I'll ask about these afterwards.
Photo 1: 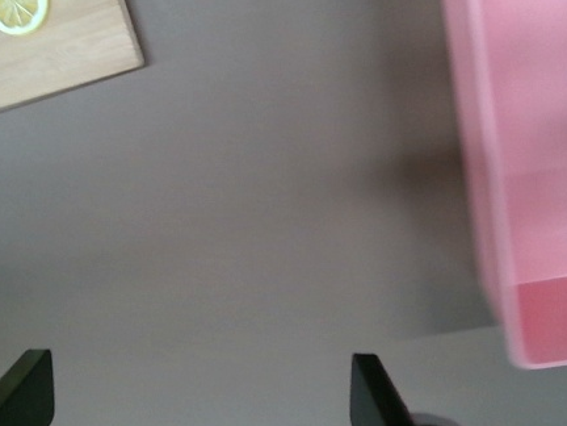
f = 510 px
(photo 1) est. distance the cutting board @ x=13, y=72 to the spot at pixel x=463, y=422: 559 millimetres
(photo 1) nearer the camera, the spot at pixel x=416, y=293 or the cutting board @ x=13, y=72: The cutting board @ x=13, y=72
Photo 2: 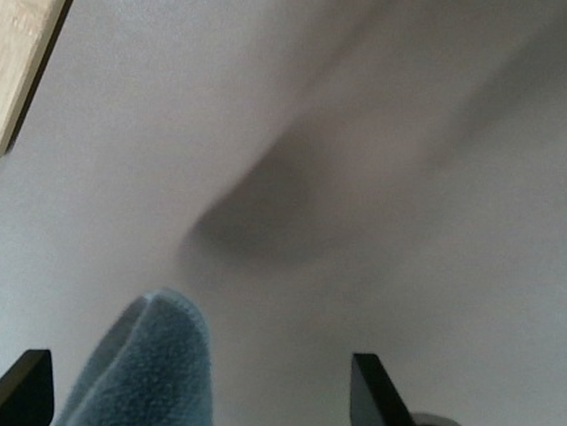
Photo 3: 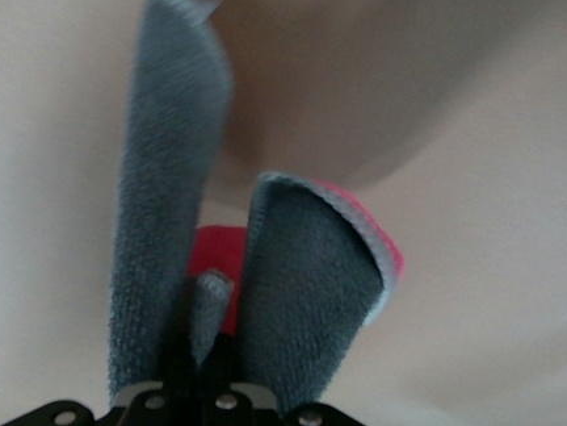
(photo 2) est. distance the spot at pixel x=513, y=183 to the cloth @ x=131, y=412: 207 millimetres
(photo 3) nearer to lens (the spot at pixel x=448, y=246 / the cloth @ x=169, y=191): The cloth @ x=169, y=191
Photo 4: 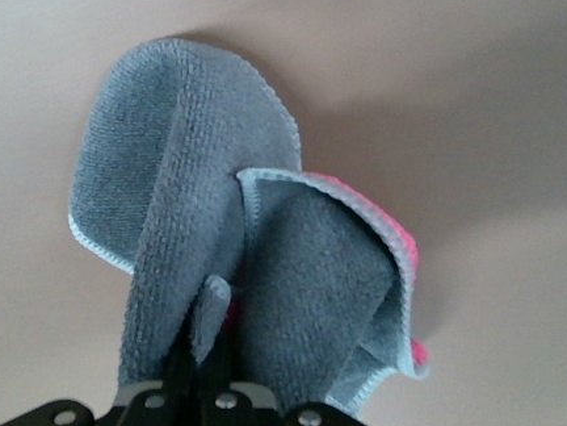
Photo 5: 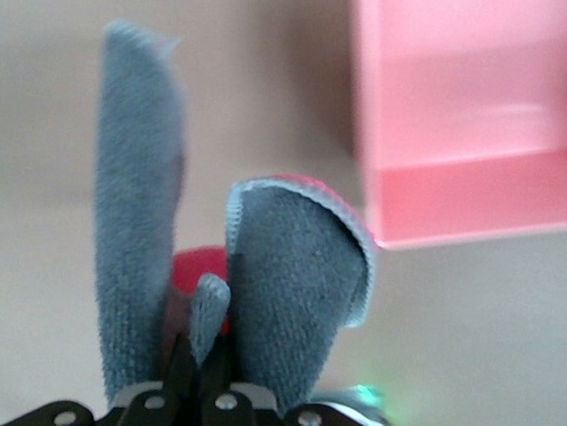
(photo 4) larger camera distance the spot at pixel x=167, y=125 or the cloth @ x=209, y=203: The spot at pixel x=167, y=125
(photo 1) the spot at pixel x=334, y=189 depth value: 464 millimetres
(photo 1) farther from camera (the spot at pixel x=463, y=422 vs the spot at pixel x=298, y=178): The spot at pixel x=463, y=422
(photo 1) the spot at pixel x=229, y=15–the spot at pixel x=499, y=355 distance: 412 millimetres
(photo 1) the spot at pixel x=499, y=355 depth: 524 millimetres
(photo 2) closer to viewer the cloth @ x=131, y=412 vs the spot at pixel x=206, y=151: The cloth @ x=131, y=412
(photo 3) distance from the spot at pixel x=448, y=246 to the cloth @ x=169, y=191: 232 millimetres
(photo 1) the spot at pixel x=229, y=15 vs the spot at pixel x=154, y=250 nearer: The spot at pixel x=229, y=15
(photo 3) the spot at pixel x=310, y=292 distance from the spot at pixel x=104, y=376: 412 millimetres
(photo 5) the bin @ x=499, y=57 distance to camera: 432 millimetres
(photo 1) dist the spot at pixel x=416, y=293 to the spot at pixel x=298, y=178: 161 millimetres
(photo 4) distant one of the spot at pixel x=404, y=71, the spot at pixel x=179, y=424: The spot at pixel x=404, y=71
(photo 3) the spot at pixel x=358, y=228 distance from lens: 168 millimetres
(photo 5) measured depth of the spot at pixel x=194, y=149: 465 millimetres
